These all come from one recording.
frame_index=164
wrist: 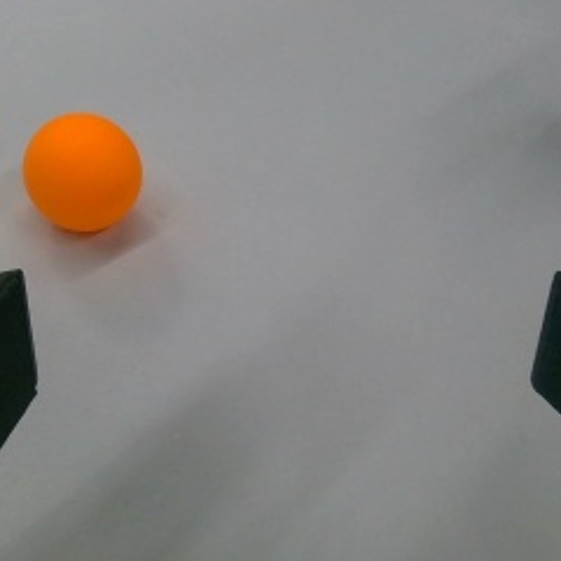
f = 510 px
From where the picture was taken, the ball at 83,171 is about 16 cm away.
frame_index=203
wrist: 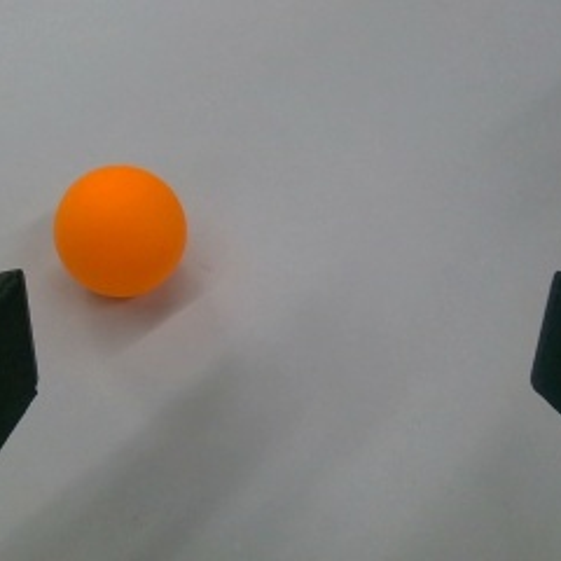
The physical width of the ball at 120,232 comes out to 4 cm.
